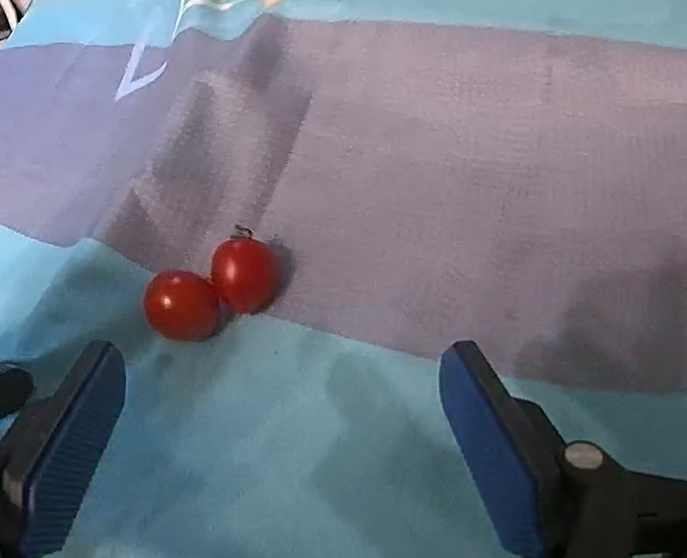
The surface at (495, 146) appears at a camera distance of 230 mm.
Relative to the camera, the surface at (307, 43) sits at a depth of 269 mm.
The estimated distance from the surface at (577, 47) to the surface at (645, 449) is 181 mm.
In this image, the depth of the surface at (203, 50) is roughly 290 mm.
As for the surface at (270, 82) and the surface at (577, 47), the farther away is the surface at (270, 82).
